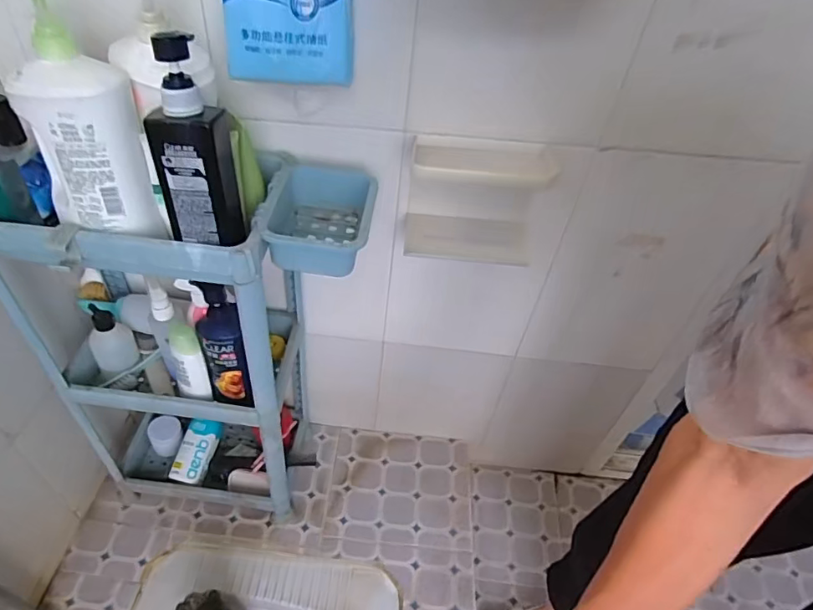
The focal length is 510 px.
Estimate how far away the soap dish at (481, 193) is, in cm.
68.3
